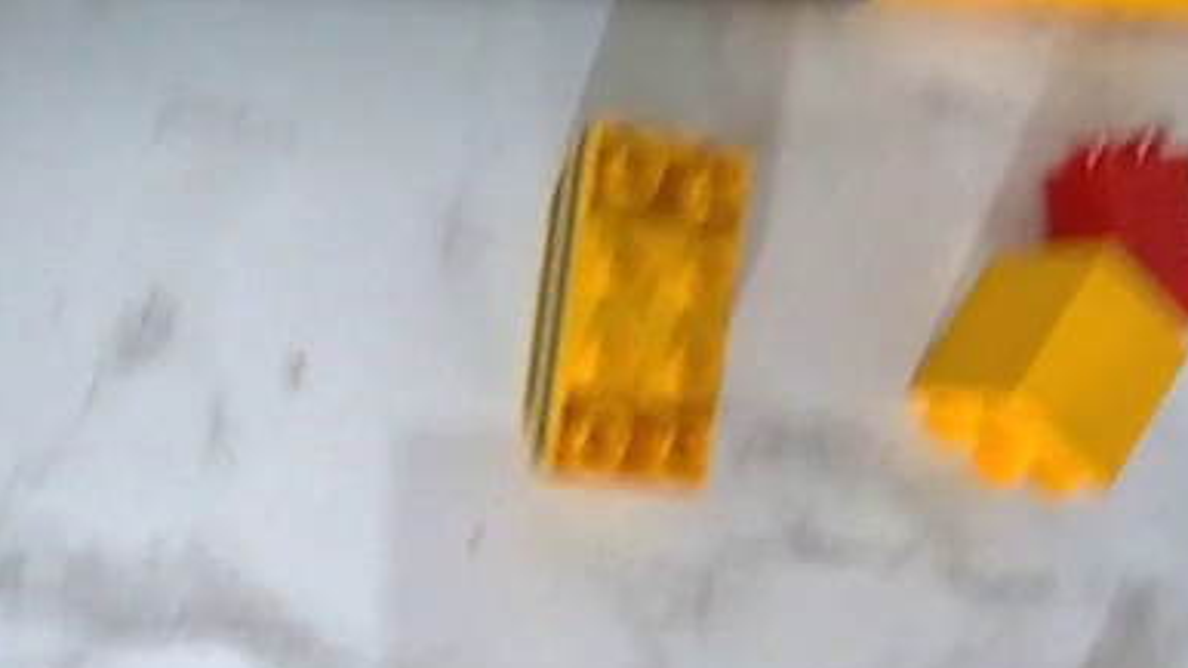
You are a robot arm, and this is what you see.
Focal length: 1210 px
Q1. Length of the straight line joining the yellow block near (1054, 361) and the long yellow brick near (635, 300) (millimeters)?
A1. I'd say 85 millimeters.

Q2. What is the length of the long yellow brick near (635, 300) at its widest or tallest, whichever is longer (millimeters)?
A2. I make the long yellow brick near (635, 300) about 62 millimeters.

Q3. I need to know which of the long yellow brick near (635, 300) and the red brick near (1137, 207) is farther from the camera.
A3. It's the red brick.

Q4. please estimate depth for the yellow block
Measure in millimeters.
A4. It's roughly 231 millimeters from the lens.

